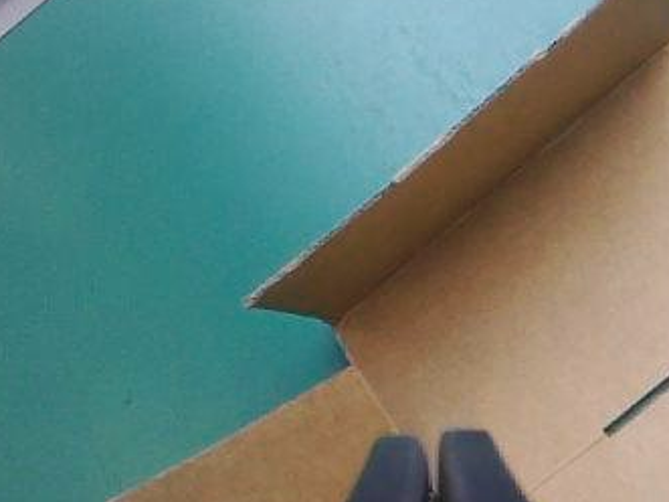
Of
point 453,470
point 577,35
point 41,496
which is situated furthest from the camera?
point 41,496

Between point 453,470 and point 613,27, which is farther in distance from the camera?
point 613,27

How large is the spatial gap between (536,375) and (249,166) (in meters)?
0.16

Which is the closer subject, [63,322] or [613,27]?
[613,27]

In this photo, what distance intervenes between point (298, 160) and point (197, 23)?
10.3 cm

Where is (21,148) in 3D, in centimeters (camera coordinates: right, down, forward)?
(-15.2, -5.0, 50.5)

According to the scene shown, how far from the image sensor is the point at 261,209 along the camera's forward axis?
428 millimetres

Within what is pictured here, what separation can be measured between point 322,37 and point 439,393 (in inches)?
7.00

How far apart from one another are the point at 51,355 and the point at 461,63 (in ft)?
0.71

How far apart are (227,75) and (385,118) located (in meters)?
0.09

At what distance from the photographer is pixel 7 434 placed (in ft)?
1.45

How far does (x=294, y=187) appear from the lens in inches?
16.76

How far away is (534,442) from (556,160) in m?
0.11

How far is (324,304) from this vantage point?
0.37 meters

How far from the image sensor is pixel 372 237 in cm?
34.3

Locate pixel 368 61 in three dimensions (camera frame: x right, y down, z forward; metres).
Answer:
(0.015, -0.082, 0.433)

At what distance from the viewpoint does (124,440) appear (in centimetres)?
41.5

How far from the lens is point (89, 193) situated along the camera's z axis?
1.557 ft

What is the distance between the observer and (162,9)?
0.50 meters

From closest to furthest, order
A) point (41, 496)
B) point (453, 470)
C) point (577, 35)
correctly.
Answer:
1. point (453, 470)
2. point (577, 35)
3. point (41, 496)

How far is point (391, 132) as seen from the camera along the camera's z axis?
0.41 m

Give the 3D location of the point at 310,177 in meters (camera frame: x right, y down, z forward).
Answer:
(-0.010, -0.031, 0.424)

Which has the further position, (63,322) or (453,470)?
(63,322)
